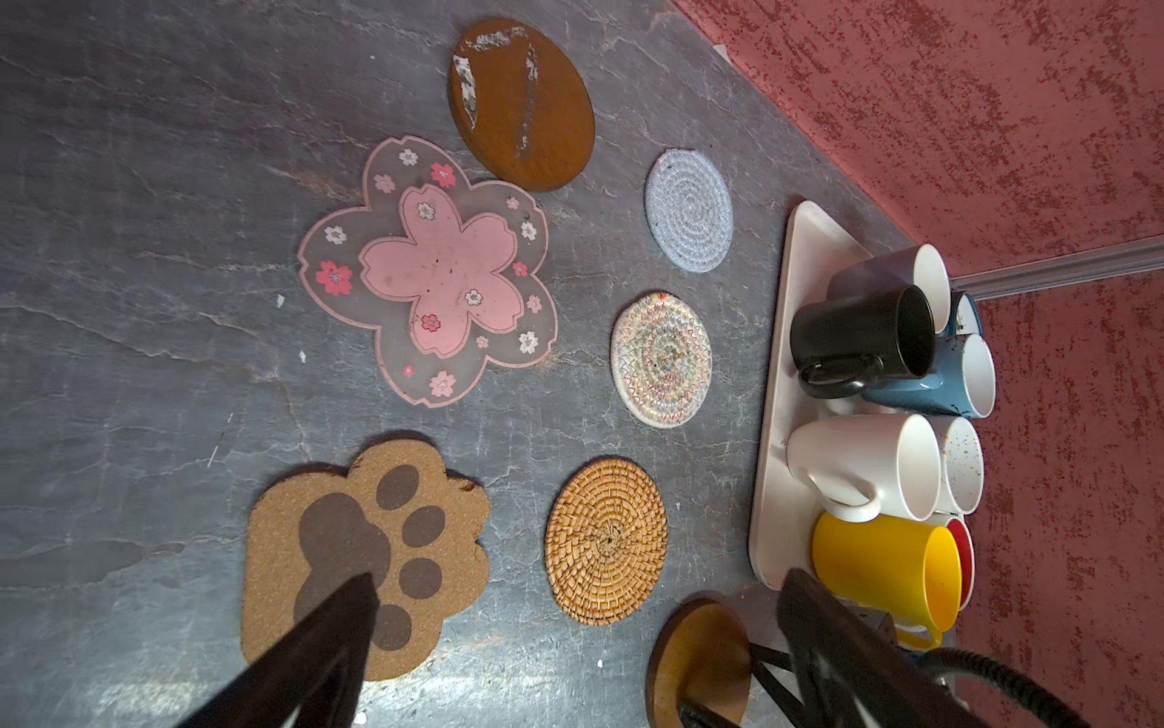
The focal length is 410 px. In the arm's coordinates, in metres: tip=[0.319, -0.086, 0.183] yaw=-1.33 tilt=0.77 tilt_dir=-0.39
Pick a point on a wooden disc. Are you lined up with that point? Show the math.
Wooden disc: at (519, 99)
Going straight down, the gripper lands at: (427, 491)
Offset right in the image ≈ 0.049 m
Offset up in the image ≈ 0.244 m
Image right, in the arm's axes = (cos(yaw), sin(yaw)) = (cos(-1.33), sin(-1.33)) = (0.238, -0.971)
Image up, in the arm's axes = (-sin(yaw), cos(yaw)) = (0.971, 0.238)
Move = offset right × image right + offset up × image up = 0.049 × (0.238, -0.971) + 0.244 × (0.971, 0.238) = (0.249, 0.010) m
Target = tip + move = (0.319, -0.086) + (0.249, 0.010) = (0.568, -0.076) m
Distance to move = √(0.249² + 0.010²) = 0.249 m
Lined up (within 0.02 m)? 0.249 ≥ 0.02, so no
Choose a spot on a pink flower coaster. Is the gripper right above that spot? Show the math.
Pink flower coaster: at (422, 264)
Going straight down, the gripper lands at: (427, 491)
Offset right in the image ≈ -0.009 m
Offset up in the image ≈ 0.127 m
Image right, in the arm's axes = (cos(yaw), sin(yaw)) = (cos(-1.33), sin(-1.33)) = (0.238, -0.971)
Image up, in the arm's axes = (-sin(yaw), cos(yaw)) = (0.971, 0.238)
Move = offset right × image right + offset up × image up = -0.009 × (0.238, -0.971) + 0.127 × (0.971, 0.238) = (0.121, 0.039) m
Target = tip + move = (0.319, -0.086) + (0.121, 0.039) = (0.440, -0.047) m
Distance to move = √(0.121² + 0.039²) = 0.127 m
Lined up (within 0.02 m)? 0.127 ≥ 0.02, so no
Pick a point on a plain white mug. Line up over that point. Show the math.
Plain white mug: at (867, 461)
Going straight down, the gripper lands at: (427, 491)
Offset right in the image ≈ 0.335 m
Offset up in the image ≈ 0.004 m
Image right, in the arm's axes = (cos(yaw), sin(yaw)) = (cos(-1.33), sin(-1.33)) = (0.238, -0.971)
Image up, in the arm's axes = (-sin(yaw), cos(yaw)) = (0.971, 0.238)
Move = offset right × image right + offset up × image up = 0.335 × (0.238, -0.971) + 0.004 × (0.971, 0.238) = (0.084, -0.324) m
Target = tip + move = (0.319, -0.086) + (0.084, -0.324) = (0.403, -0.410) m
Distance to move = √(0.084² + (-0.324)²) = 0.335 m
Already lined up (within 0.02 m)? 0.335 ≥ 0.02, so no
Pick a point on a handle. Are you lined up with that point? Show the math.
Handle: at (830, 380)
Going straight down, the gripper lands at: (427, 491)
Offset right in the image ≈ 0.352 m
Offset up in the image ≈ 0.071 m
Image right, in the arm's axes = (cos(yaw), sin(yaw)) = (cos(-1.33), sin(-1.33)) = (0.238, -0.971)
Image up, in the arm's axes = (-sin(yaw), cos(yaw)) = (0.971, 0.238)
Move = offset right × image right + offset up × image up = 0.352 × (0.238, -0.971) + 0.071 × (0.971, 0.238) = (0.153, -0.325) m
Target = tip + move = (0.319, -0.086) + (0.153, -0.325) = (0.472, -0.411) m
Distance to move = √(0.153² + (-0.325)²) = 0.359 m
Lined up (within 0.02 m)? 0.359 ≥ 0.02, so no
